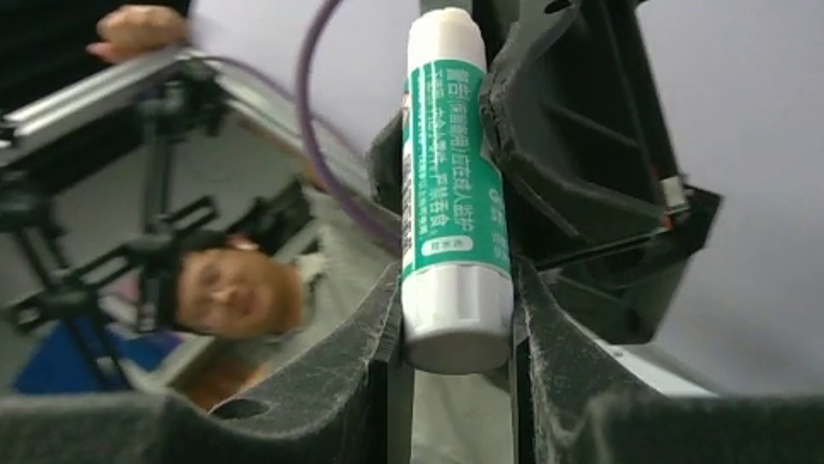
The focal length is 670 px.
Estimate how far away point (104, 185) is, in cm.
298.1
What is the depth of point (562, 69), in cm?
18.7
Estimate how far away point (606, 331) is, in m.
0.34
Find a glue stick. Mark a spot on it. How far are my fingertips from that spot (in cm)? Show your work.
Where the fingertips would meet: pixel (472, 275), depth: about 14.9 cm
Glue stick: pixel (456, 275), depth: about 11.3 cm
Ahead = object depth - fingertip depth = 11.3 - 14.9 = -3.6 cm
Right of the fingertips: about -0.1 cm
Down from the fingertips: about -0.5 cm
Distance = sqrt(ahead^2 + right^2 + down^2) = sqrt((-3.6)^2 + (-0.1)^2 + (-0.5)^2) = 3.6 cm
